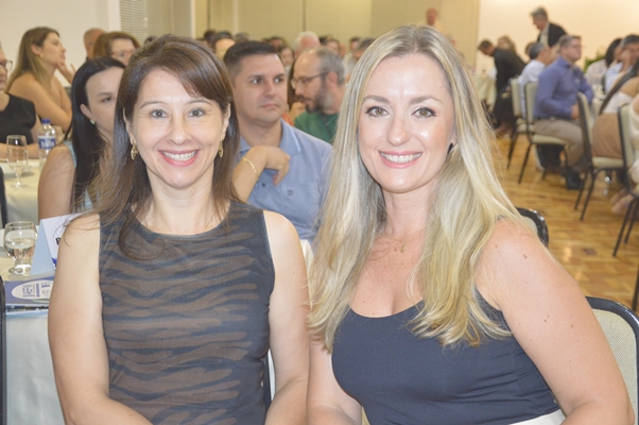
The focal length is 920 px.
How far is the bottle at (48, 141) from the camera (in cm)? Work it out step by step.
Edges: (42, 118), (42, 168)
Physical span ≈ 19.7 cm
Apparent span = 168 - 118 = 50 px
Distance from the camera = focal length * physical span / apparent span = 920 * 19.7 / 50 = 362.5 cm
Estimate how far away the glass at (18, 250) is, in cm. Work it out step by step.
Edges: (20, 220), (20, 274)
Physical span ≈ 12.9 cm
Apparent span = 274 - 220 = 54 px
Distance from the camera = focal length * physical span / apparent span = 920 * 12.9 / 54 = 219.8 cm
